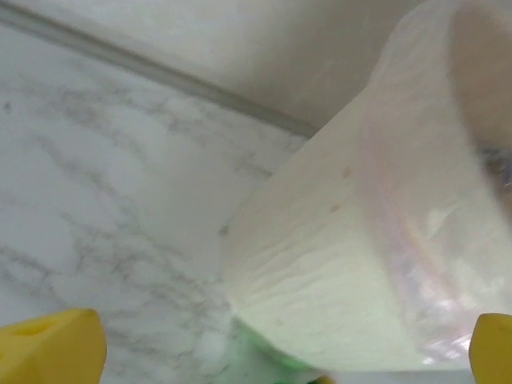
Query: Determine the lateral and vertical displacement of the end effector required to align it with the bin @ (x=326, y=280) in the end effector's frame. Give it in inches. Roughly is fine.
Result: 1 right, 5 down
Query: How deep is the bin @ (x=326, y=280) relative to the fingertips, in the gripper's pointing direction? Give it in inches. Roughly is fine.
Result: 6
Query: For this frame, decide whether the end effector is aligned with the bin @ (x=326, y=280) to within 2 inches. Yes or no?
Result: no
